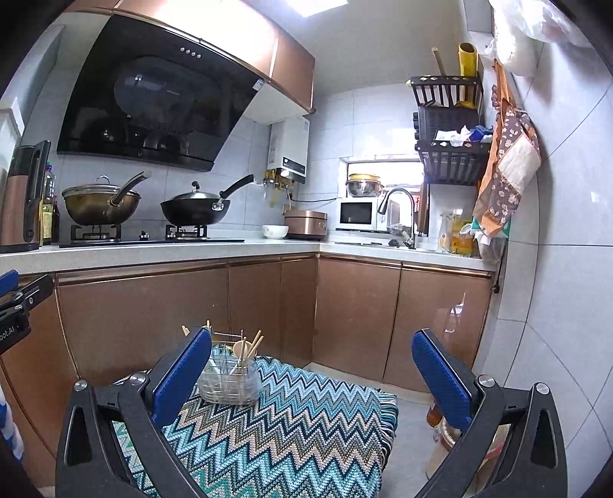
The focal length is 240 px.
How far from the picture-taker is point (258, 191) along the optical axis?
1.60m

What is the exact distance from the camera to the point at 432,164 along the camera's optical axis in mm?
1072

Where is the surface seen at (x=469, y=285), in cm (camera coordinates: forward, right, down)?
(88.1, 69.9, 11.1)

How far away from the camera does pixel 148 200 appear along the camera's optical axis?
943 mm

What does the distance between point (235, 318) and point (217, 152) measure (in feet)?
2.92

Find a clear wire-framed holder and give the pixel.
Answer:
[230,383]

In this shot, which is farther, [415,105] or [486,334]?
[415,105]

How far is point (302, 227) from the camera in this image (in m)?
1.62

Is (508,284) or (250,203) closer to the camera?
(508,284)

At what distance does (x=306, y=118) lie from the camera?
6.091 feet

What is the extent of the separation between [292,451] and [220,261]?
593 mm

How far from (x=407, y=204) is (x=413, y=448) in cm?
144.1

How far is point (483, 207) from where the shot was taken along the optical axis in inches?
26.16

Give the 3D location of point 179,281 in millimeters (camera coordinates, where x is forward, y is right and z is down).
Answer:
(603, -380, 59)

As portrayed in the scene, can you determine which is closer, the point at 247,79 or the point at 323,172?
the point at 247,79

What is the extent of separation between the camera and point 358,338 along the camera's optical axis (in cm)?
118.2

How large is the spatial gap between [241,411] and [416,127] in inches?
55.92

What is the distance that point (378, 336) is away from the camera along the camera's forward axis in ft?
3.68
